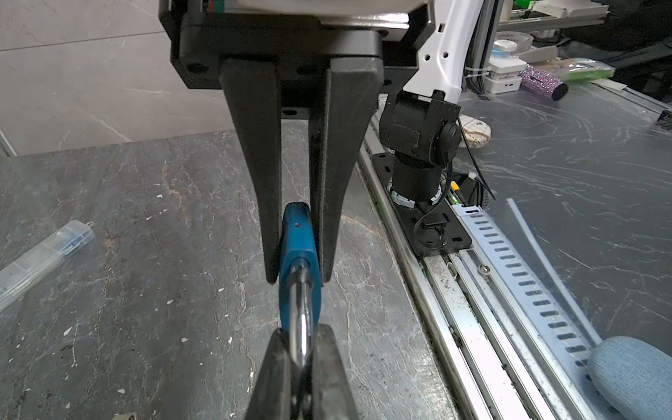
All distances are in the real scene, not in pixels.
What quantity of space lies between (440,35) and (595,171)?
33.9 cm

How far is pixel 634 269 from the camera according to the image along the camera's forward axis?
386 mm

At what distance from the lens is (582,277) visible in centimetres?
37.8

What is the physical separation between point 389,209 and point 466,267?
0.373ft

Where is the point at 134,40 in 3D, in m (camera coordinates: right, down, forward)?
(-0.386, -0.303, 0.544)

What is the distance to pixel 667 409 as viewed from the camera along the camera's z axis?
10.44 inches

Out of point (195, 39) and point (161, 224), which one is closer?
point (195, 39)

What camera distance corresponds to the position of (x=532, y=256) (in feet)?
1.31

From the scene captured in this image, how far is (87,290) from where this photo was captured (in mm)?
361

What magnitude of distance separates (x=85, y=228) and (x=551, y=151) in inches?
27.77

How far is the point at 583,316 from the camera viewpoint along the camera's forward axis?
34.7 centimetres

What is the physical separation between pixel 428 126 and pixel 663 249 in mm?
291

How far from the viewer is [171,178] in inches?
20.32

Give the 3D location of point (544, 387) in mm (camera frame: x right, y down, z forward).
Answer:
(168, 133, 301)

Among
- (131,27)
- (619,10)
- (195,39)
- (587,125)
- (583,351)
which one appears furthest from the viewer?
(619,10)

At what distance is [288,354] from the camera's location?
0.08m

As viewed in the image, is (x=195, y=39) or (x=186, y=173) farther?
(x=186, y=173)

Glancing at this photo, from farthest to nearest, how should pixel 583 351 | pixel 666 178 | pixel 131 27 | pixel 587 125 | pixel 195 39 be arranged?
pixel 587 125, pixel 131 27, pixel 666 178, pixel 583 351, pixel 195 39

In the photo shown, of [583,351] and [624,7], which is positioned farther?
[624,7]

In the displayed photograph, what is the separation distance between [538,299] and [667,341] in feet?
0.31

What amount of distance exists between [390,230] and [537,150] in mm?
299

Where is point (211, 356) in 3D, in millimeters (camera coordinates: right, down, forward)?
(-122, 130, 314)

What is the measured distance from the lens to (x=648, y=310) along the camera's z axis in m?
0.35
